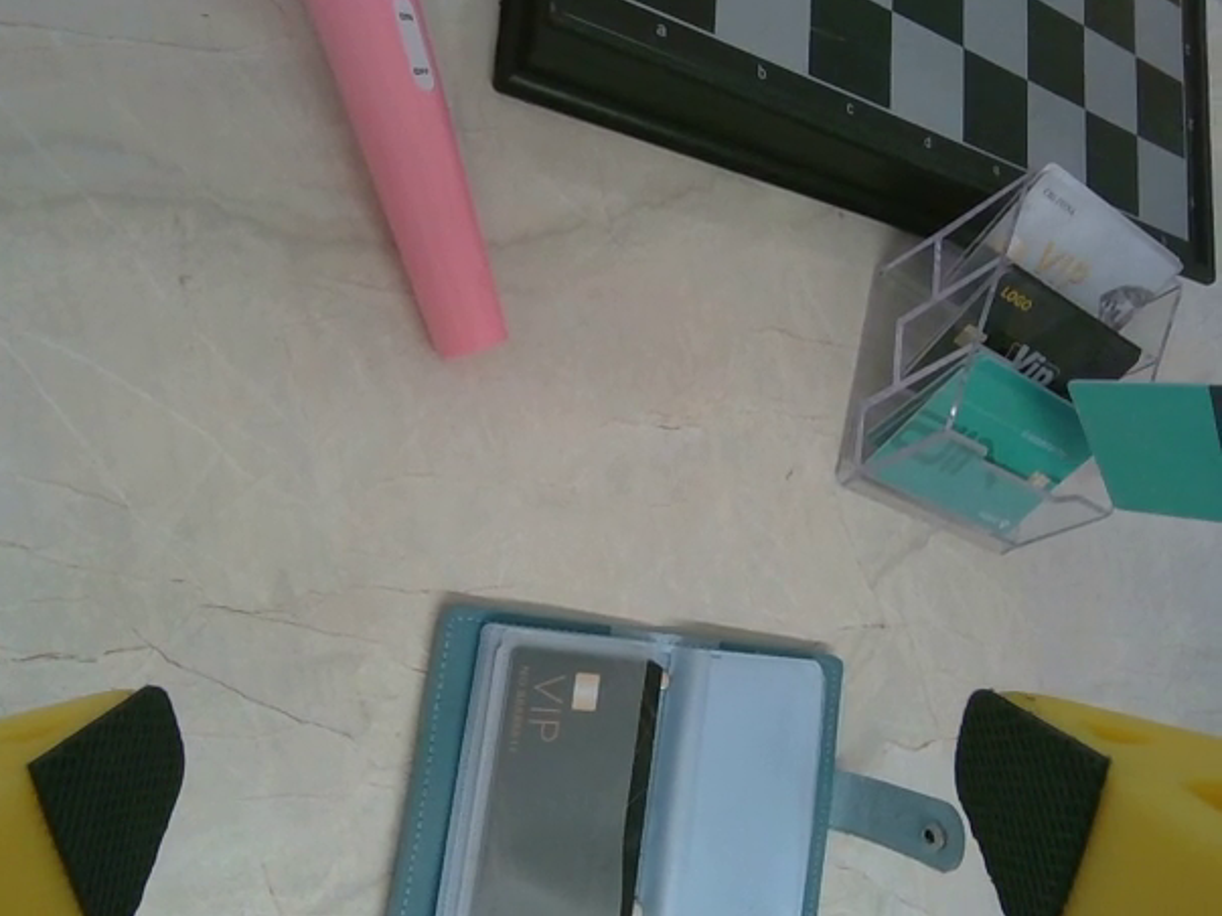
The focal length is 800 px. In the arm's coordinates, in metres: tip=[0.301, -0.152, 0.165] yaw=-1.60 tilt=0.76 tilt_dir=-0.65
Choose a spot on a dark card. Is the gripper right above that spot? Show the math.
Dark card: pixel (576, 746)
Where the gripper would land: (312, 628)
Offset right in the picture ≈ 0.077 m
Offset up in the picture ≈ -0.038 m
Picture right, in the arm's axes = (cos(yaw), sin(yaw)) = (cos(-1.60), sin(-1.60)) = (-0.029, -1.000)
Picture up, in the arm's axes = (-sin(yaw), cos(yaw)) = (1.000, -0.029)
Move = offset right × picture right + offset up × picture up = 0.077 × (-0.029, -1.000) + (-0.038) × (1.000, -0.029) = (-0.040, -0.076) m
Target = tip + move = (0.301, -0.152) + (-0.040, -0.076) = (0.261, -0.228) m
Length of the move = √((-0.040)² + (-0.076)²) = 0.086 m
Lined up (within 0.02 m)? 0.086 ≥ 0.02, so no
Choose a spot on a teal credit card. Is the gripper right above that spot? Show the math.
Teal credit card: pixel (1152, 432)
Where the gripper would land: (312, 628)
Offset right in the picture ≈ 0.249 m
Offset up in the picture ≈ 0.057 m
Picture right, in the arm's axes = (cos(yaw), sin(yaw)) = (cos(-1.60), sin(-1.60)) = (-0.029, -1.000)
Picture up, in the arm's axes = (-sin(yaw), cos(yaw)) = (1.000, -0.029)
Move = offset right × picture right + offset up × picture up = 0.249 × (-0.029, -1.000) + 0.057 × (1.000, -0.029) = (0.050, -0.251) m
Target = tip + move = (0.301, -0.152) + (0.050, -0.251) = (0.351, -0.403) m
Length of the move = √(0.050² + (-0.251)²) = 0.256 m
Lined up (within 0.02 m)? 0.256 ≥ 0.02, so no
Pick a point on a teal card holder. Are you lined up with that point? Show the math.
Teal card holder: pixel (716, 807)
Where the gripper would land: (312, 628)
Offset right in the picture ≈ 0.131 m
Offset up in the picture ≈ -0.064 m
Picture right, in the arm's axes = (cos(yaw), sin(yaw)) = (cos(-1.60), sin(-1.60)) = (-0.029, -1.000)
Picture up, in the arm's axes = (-sin(yaw), cos(yaw)) = (1.000, -0.029)
Move = offset right × picture right + offset up × picture up = 0.131 × (-0.029, -1.000) + (-0.064) × (1.000, -0.029) = (-0.068, -0.129) m
Target = tip + move = (0.301, -0.152) + (-0.068, -0.129) = (0.233, -0.281) m
Length of the move = √((-0.068)² + (-0.129)²) = 0.146 m
Lined up (within 0.02 m)? 0.146 ≥ 0.02, so no
